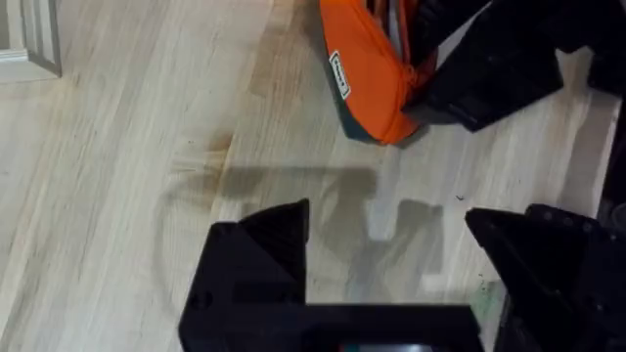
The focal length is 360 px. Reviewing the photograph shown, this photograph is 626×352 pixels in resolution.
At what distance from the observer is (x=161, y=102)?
12.71 inches

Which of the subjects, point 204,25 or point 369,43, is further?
point 204,25

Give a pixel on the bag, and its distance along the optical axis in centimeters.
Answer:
[367, 78], 26.9 centimeters

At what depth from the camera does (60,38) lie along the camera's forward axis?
0.317m

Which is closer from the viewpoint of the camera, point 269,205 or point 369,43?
point 369,43

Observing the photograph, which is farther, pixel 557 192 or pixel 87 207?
pixel 557 192

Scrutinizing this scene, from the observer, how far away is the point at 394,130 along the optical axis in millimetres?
284

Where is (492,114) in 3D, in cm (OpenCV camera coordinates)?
(10.1, -3.6, 19.7)

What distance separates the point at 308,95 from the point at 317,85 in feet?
0.041

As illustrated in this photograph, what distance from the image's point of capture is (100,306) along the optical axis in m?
0.319

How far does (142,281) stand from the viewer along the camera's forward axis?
0.322 meters

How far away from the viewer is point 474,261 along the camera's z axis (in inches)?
13.45

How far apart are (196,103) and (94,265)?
0.564ft

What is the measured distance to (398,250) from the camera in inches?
13.26

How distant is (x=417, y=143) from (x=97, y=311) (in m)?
0.330

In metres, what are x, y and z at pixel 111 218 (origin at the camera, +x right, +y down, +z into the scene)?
(-0.179, 0.035, 0.320)

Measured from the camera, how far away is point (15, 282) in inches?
12.41

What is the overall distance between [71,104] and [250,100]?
0.159 m
